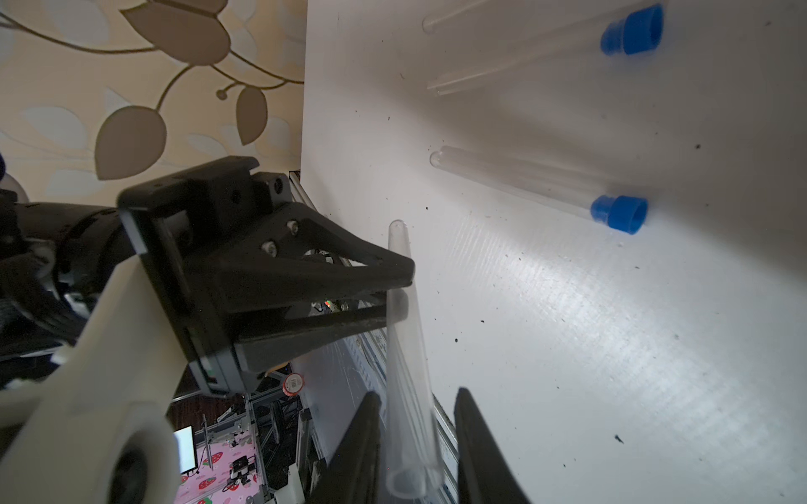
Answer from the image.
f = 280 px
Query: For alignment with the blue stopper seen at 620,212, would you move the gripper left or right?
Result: Right.
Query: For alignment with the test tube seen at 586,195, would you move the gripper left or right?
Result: Right.
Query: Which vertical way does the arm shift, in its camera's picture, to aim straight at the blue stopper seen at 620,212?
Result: Up.
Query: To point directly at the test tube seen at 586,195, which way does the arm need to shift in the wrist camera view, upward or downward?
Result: Up.
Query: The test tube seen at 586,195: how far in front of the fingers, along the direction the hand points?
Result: 88 millimetres.
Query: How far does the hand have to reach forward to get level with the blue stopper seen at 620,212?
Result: 66 millimetres.
